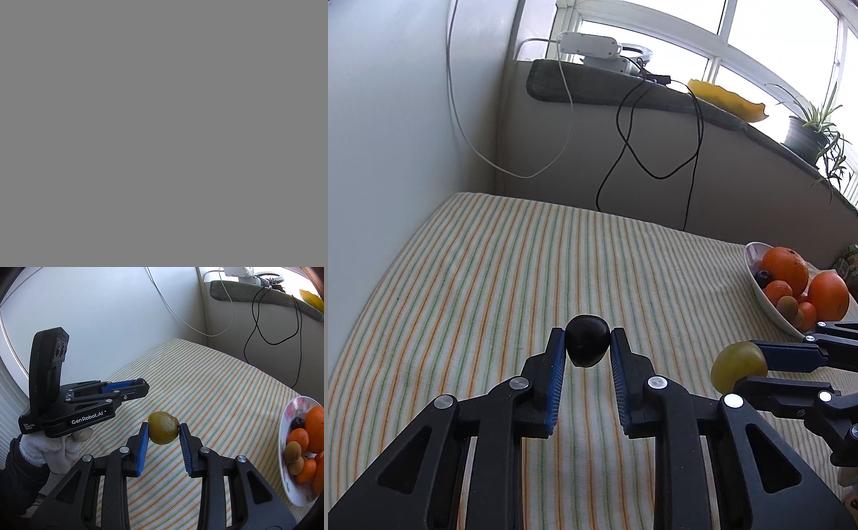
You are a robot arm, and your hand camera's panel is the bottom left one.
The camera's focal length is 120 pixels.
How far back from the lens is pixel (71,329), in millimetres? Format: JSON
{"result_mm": 195}
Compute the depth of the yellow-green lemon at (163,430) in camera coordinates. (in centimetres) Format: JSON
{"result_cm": 11.1}
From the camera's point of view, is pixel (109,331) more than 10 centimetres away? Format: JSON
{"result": true}
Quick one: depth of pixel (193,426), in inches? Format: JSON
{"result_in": 6.9}
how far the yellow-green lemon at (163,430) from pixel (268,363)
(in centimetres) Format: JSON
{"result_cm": 45.8}
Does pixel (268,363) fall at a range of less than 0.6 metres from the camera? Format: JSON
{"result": true}
